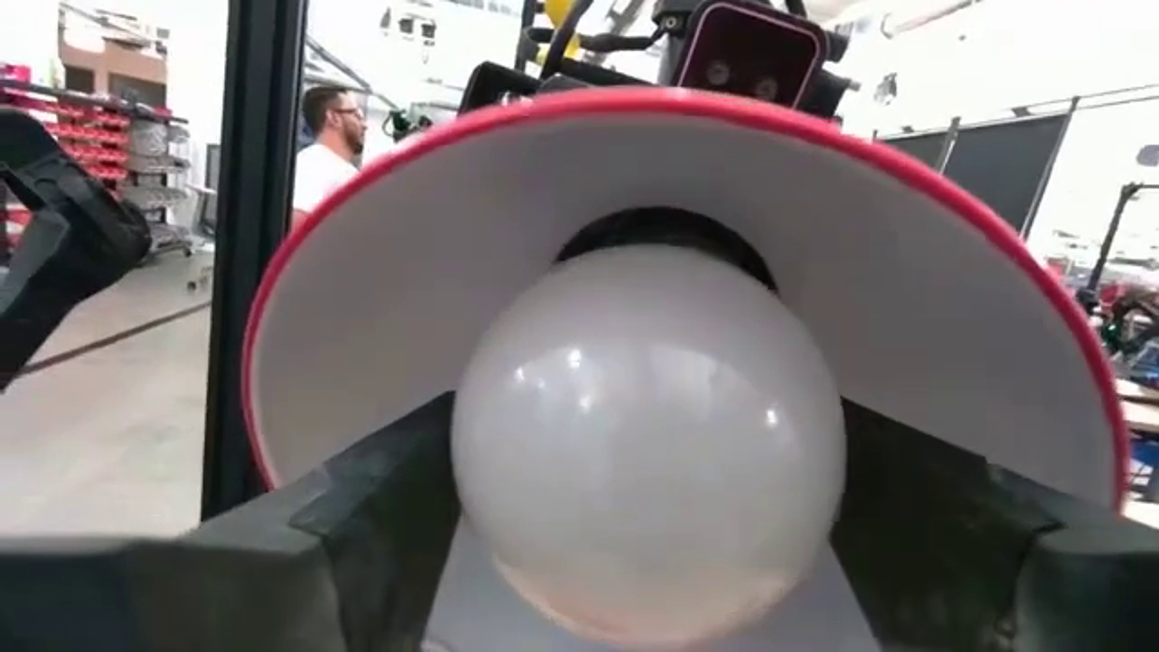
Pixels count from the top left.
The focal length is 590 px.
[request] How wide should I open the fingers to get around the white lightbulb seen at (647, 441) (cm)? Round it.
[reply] about 5 cm
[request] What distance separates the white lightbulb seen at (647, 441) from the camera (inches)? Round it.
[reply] about 3 in
